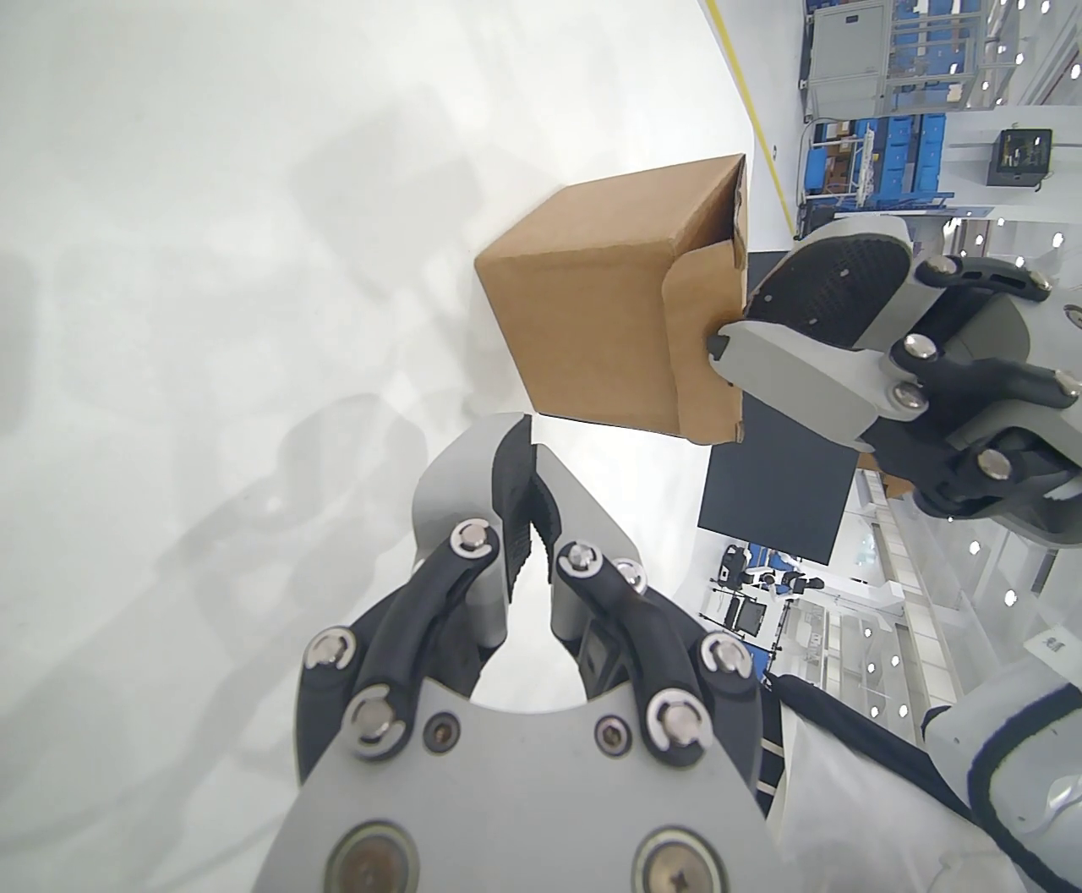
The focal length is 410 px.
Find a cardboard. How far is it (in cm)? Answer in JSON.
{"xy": [610, 287], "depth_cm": 13.5}
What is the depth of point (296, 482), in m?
0.115
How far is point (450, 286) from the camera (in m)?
0.149
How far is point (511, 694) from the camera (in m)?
0.241
